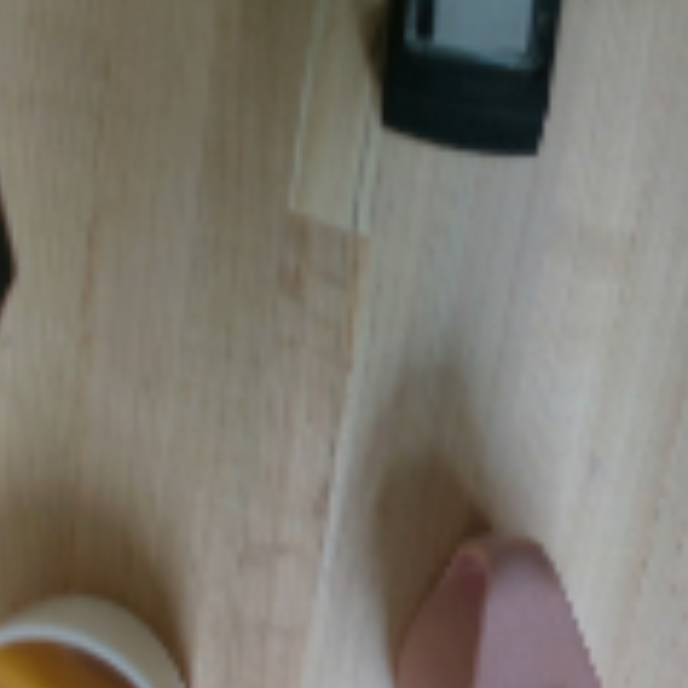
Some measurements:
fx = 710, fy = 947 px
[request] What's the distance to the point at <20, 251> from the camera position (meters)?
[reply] approximately 0.273 m
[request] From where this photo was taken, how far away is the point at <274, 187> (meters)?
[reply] approximately 0.267 m
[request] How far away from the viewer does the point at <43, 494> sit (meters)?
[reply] approximately 0.290 m
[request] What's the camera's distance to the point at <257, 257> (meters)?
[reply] approximately 0.271 m
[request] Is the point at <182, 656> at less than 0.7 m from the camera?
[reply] yes
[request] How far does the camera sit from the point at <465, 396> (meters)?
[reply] approximately 0.281 m
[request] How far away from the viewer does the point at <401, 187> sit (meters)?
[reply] approximately 0.266 m
